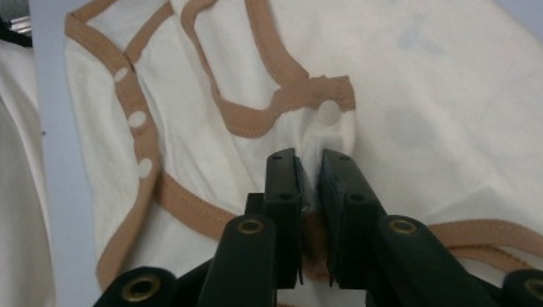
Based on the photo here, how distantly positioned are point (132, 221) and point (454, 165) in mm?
134

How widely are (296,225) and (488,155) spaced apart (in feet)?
0.34

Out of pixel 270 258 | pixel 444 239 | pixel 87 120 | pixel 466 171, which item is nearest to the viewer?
pixel 270 258

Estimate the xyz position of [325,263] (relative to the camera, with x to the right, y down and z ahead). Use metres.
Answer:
(0.015, 0.031, 0.087)

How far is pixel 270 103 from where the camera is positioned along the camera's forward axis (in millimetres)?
142

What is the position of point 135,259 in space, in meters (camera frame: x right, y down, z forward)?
(-0.052, 0.041, 0.121)

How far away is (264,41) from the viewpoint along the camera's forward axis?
165 mm

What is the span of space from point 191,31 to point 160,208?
0.10 metres

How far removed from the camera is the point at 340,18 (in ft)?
0.57

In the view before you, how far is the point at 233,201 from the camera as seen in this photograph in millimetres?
131

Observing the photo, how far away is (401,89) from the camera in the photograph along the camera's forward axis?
0.15 meters

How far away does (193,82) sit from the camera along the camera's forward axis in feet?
0.53

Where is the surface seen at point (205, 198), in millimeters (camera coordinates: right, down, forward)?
(-27, 19, 132)

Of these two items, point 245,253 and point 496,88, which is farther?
point 496,88

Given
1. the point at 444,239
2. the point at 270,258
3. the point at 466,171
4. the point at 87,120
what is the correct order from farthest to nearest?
the point at 87,120 > the point at 466,171 > the point at 444,239 > the point at 270,258

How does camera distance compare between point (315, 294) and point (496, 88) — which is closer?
point (315, 294)

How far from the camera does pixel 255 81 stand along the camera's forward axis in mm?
154

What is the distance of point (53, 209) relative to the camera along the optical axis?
137 mm

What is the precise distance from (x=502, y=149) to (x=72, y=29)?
0.23 meters

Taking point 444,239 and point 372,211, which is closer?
point 372,211

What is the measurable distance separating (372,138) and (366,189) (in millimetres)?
66

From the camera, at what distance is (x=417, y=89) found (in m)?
0.15

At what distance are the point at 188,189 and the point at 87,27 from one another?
122mm
